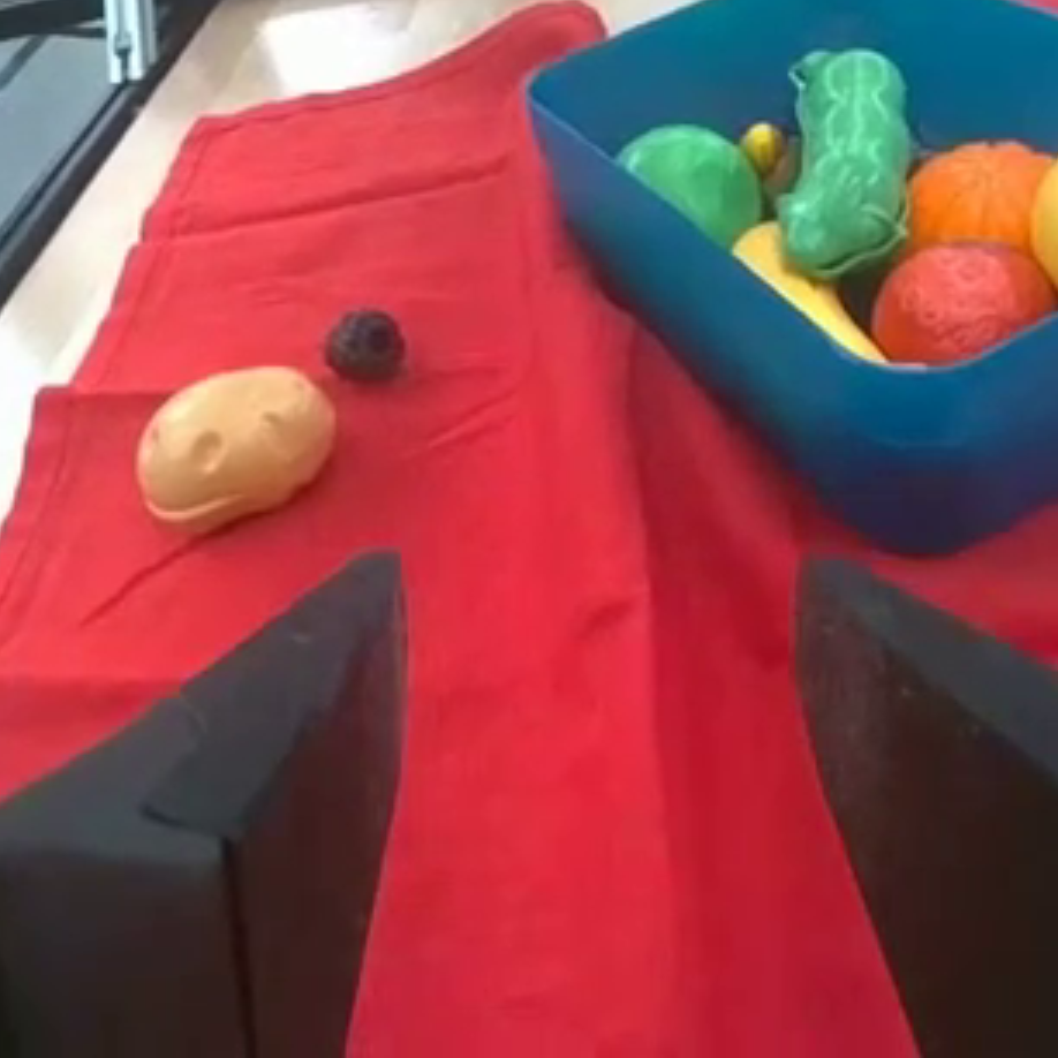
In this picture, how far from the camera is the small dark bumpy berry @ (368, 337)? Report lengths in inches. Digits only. 13.9
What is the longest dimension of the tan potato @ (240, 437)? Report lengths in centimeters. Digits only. 5.6
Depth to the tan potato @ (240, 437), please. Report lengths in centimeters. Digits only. 30.9
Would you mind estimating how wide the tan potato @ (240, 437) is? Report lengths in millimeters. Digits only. 39
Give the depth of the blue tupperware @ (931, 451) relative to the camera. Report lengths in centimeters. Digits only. 22.9
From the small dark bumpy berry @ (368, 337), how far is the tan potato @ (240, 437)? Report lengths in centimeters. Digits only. 6.2
